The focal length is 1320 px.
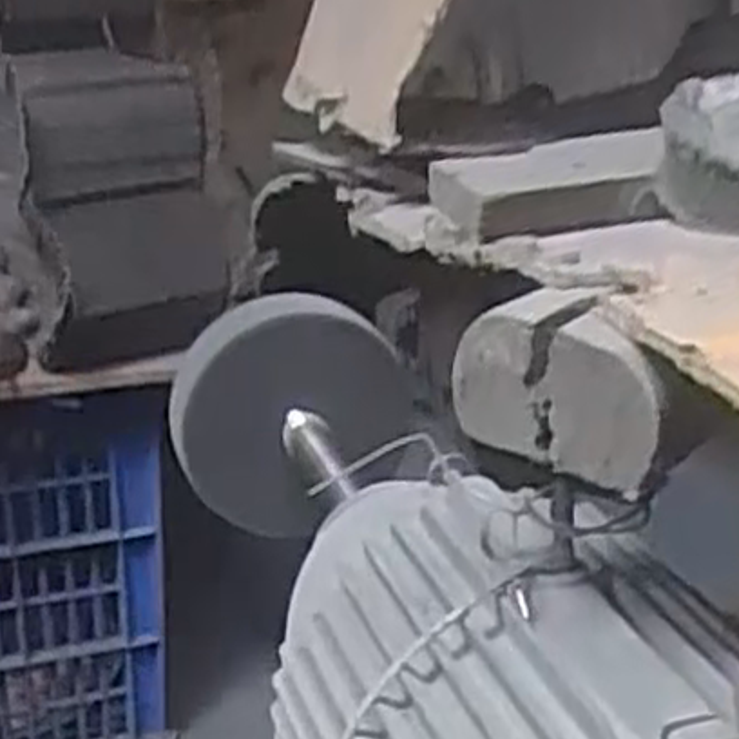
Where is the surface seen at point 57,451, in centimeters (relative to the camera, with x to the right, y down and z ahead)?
(-33.9, 8.9, 141.7)

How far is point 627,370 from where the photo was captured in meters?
0.462

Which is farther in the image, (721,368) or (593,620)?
(593,620)

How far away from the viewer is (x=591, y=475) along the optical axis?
0.474m

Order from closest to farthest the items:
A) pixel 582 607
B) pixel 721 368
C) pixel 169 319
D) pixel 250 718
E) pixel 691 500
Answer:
pixel 721 368 → pixel 582 607 → pixel 691 500 → pixel 169 319 → pixel 250 718

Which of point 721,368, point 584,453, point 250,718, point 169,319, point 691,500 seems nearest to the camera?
point 721,368

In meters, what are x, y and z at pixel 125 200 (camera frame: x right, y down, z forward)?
(-0.269, -0.187, 1.453)

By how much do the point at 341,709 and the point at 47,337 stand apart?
0.913 meters

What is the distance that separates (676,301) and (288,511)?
51.1cm

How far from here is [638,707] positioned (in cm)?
45.9

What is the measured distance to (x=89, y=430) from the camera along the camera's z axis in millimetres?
1408

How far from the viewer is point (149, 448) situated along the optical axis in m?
1.415

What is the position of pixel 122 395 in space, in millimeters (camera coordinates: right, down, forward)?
(-262, 28, 1386)

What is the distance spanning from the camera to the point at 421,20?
0.794 m

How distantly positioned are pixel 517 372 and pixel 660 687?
0.122 m

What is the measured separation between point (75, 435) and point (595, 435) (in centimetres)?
101.3

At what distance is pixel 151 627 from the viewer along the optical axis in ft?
4.935

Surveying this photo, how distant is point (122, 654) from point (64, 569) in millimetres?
132

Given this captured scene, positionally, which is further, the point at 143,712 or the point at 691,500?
the point at 143,712

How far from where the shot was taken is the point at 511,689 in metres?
0.500

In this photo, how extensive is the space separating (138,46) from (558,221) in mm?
1074

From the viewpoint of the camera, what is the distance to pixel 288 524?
96.2 centimetres

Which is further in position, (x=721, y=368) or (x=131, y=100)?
(x=131, y=100)
